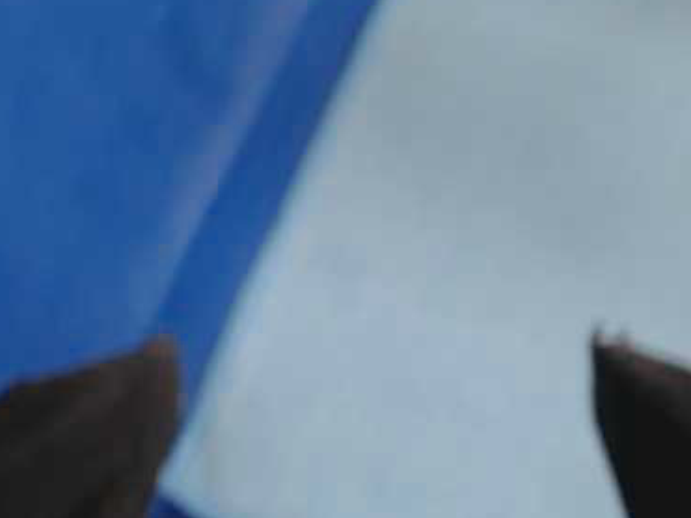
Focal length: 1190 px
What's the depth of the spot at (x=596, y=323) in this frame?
In camera coordinates, the spot at (x=596, y=323) has a depth of 27.4 cm.
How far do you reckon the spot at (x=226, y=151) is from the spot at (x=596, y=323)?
The straight-line distance between the spot at (x=226, y=151) and the spot at (x=596, y=323) is 10.5 cm.
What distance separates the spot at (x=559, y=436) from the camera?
Relative to the camera, the spot at (x=559, y=436) sits at a depth of 26.0 cm.
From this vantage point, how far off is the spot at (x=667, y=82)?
In camera coordinates, the spot at (x=667, y=82) has a depth of 30.8 cm.
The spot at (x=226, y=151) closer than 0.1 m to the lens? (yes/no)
No.
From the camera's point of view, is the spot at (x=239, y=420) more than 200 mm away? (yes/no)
Yes.
